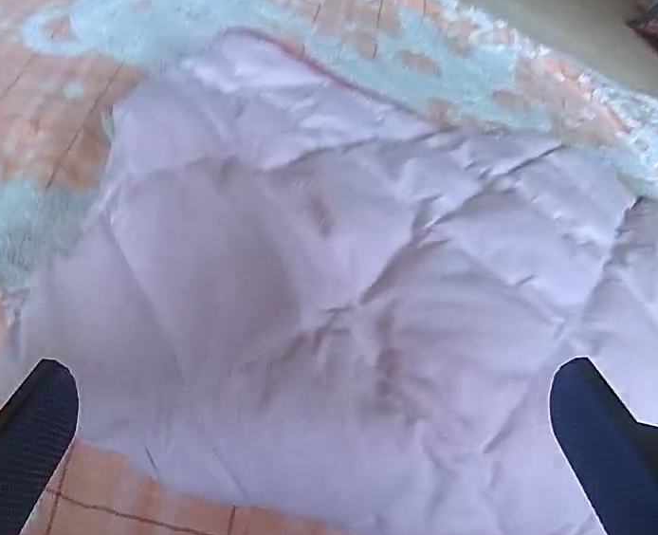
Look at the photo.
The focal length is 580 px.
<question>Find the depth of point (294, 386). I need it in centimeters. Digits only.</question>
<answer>18.5</answer>
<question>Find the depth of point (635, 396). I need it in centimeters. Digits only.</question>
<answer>22.9</answer>
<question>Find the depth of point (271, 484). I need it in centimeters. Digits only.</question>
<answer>17.8</answer>
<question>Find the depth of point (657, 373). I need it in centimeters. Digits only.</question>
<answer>24.2</answer>
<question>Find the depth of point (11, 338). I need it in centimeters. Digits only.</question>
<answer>16.5</answer>
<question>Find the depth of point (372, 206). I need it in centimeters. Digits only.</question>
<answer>25.9</answer>
